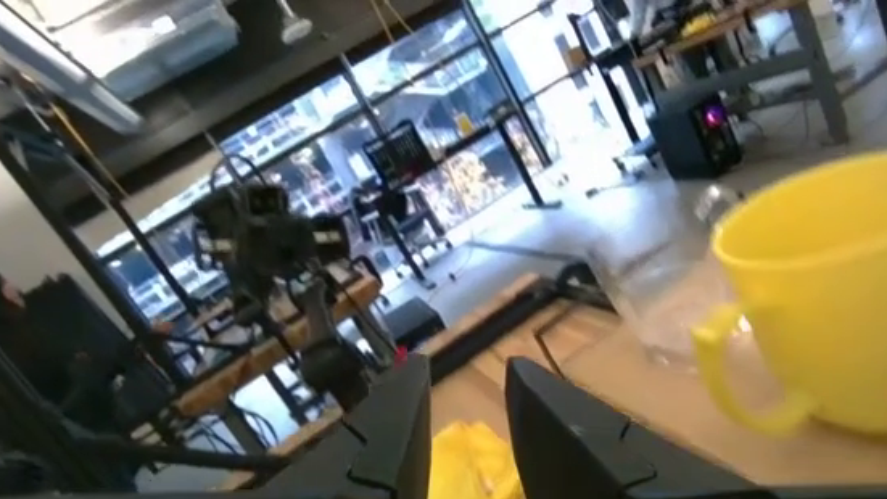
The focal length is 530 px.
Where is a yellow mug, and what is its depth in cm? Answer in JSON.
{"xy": [850, 322], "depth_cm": 18.1}
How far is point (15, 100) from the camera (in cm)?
351.0
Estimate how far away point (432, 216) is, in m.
4.93
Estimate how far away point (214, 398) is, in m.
1.80
